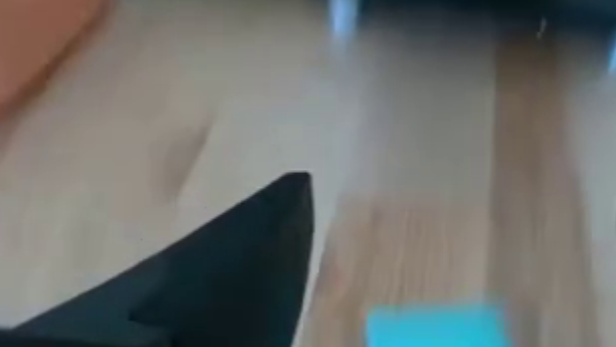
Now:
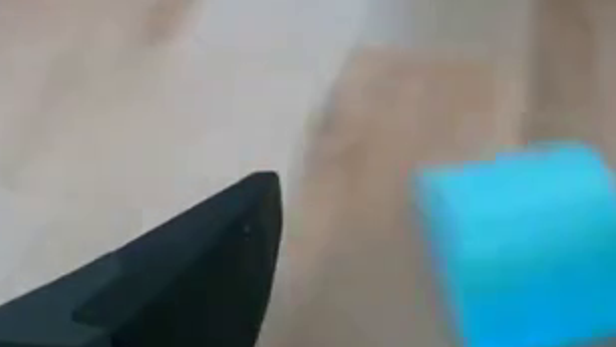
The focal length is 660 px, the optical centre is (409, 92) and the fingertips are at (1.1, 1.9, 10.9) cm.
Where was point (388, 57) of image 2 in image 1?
[370, 205]
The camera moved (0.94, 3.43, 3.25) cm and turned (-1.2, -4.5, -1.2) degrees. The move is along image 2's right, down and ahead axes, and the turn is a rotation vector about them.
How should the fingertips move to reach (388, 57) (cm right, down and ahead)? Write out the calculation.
In image 1: (370, 205)
Lens distortion: small
Without the rotation = (370, 205) rotated by (1.2, 4.5, 1.2) degrees = (420, 190)
Shift in y = 190 - 57 = 133 px
Pixels from centre = 190 - 92 = 98 px
Depth = (focal length * move down - pixels from centre * move ahead) / shift = (660 * 3.43 - 98 * 3.25) / 133 = (2263.8 - 318.5) / 133 = 1945.3 / 133 = 14.6 cm
Right of the camera = (x - centre x) * depth / focal length = (388 - 409) * 14.6 / 660 = -0.5 cm
Down from the camera = (y - centre y) * depth / focal length = (57 - 92) * 14.6 / 660 = -0.8 cm
From the fingertips = (right, down, depth) - fingertips = (-0.5, -0.8, 14.6) - (1.1, 1.9, 10.9) = (-1.6, -2.7, 3.7) cm
Would closing now pinch that exact spot? no
